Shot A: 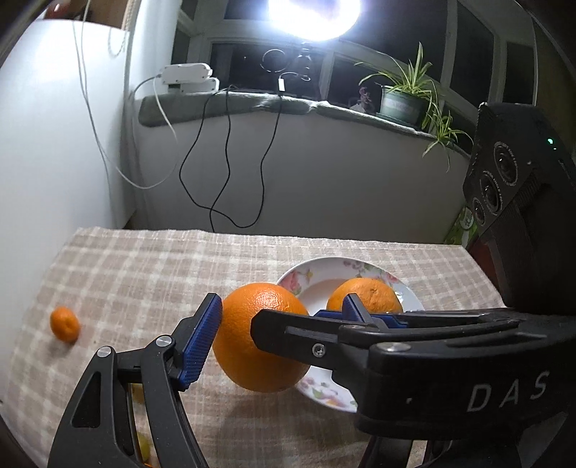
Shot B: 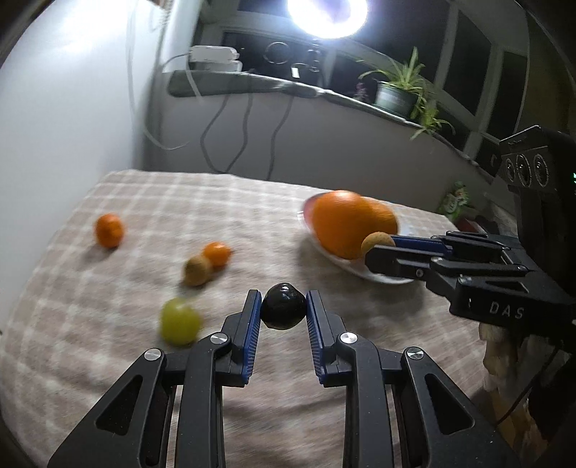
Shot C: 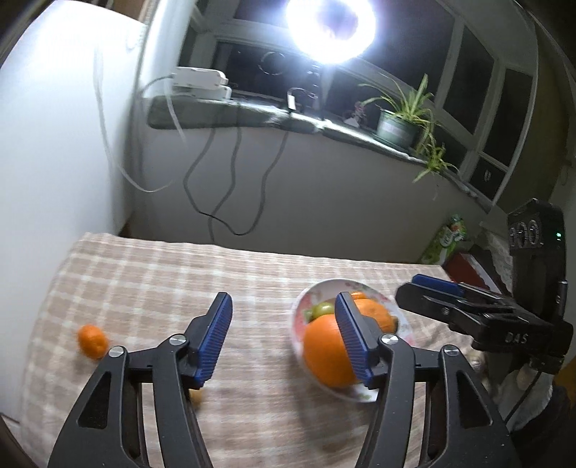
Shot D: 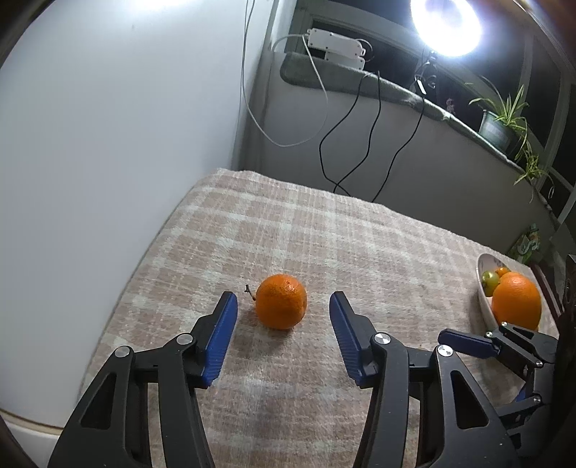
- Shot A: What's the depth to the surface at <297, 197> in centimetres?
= 59.8
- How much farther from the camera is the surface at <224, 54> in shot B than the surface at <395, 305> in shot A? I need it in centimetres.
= 25.6
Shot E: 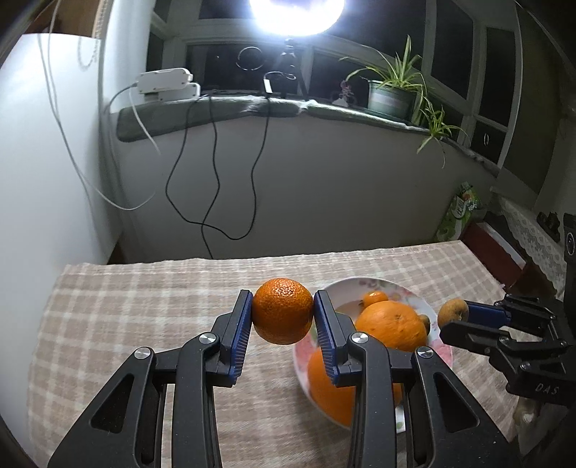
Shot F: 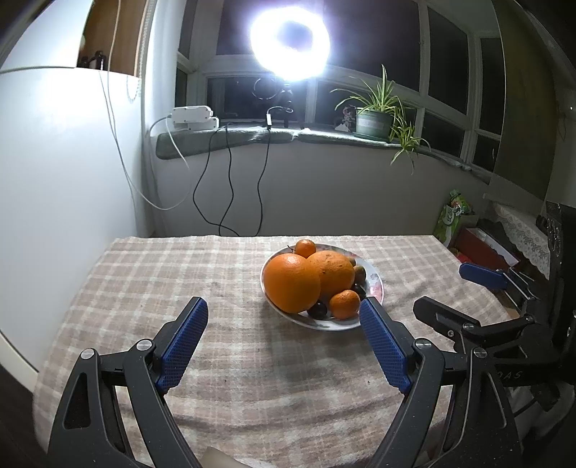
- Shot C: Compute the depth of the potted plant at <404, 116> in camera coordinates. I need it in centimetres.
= 54.5
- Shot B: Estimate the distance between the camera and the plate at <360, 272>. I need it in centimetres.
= 20.7
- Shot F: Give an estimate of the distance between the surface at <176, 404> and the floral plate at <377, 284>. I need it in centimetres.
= 30.5
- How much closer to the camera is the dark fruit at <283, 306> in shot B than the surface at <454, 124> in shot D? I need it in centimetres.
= 28.2
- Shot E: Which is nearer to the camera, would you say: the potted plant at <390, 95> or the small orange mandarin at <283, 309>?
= small orange mandarin
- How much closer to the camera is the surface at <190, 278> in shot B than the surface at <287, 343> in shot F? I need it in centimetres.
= 6.2
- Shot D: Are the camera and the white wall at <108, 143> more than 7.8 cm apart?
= Yes.
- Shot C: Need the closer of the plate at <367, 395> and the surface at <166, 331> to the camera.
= plate at <367, 395>
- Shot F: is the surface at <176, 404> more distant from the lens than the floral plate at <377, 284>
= No.
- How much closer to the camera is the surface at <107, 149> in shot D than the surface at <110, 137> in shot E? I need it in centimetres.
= 24.6
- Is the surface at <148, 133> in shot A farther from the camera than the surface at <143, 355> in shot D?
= Yes.
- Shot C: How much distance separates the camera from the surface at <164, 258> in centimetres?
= 28.9
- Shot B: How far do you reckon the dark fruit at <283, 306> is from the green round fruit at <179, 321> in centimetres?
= 7.9
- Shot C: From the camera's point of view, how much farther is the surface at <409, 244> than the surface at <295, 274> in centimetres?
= 50.9
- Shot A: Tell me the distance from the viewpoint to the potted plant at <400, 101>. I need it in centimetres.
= 49.9
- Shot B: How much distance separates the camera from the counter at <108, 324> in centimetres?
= 13.1
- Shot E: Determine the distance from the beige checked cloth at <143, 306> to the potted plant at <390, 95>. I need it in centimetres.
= 73.9
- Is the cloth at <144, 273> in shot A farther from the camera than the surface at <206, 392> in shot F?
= Yes.
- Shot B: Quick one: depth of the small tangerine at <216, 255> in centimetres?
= 20.8
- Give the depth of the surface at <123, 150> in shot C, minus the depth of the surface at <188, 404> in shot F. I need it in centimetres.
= 24.1
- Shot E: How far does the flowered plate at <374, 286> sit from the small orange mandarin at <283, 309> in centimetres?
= 18.0
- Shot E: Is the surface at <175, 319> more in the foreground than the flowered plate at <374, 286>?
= Yes.
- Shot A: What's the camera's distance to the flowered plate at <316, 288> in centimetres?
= 24.0
